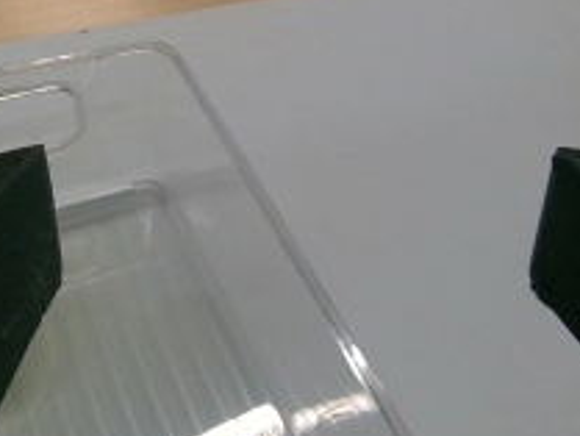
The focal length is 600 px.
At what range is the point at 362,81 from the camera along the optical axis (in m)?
0.350

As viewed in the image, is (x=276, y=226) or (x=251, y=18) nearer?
(x=276, y=226)

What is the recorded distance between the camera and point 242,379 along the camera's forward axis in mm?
224

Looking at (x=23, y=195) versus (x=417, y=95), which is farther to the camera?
(x=417, y=95)

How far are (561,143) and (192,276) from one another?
0.226m

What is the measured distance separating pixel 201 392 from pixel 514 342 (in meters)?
0.133

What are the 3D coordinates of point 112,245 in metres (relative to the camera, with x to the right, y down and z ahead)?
(-0.075, 0.012, 0.251)

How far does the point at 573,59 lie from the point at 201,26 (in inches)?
9.45

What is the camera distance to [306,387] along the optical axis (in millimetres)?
226

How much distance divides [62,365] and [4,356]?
5.67 inches

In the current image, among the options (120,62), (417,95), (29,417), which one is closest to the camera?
(29,417)

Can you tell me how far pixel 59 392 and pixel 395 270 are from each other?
14.7cm

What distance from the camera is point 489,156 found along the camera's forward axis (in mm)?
328

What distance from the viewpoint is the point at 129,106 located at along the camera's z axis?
0.855 ft

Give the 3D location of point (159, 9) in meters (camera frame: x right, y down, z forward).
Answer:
(-0.087, -0.138, 0.399)

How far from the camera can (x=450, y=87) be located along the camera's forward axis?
361mm

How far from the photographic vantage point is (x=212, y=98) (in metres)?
0.320

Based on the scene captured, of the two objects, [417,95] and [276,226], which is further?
[417,95]

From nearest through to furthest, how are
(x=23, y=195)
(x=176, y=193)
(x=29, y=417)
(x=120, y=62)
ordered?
(x=23, y=195), (x=29, y=417), (x=120, y=62), (x=176, y=193)

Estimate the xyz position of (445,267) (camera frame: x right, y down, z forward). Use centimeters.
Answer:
(6.9, 2.3, 27.5)

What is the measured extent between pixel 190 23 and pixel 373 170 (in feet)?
0.484

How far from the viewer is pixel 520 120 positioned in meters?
0.352

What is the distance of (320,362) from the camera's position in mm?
234
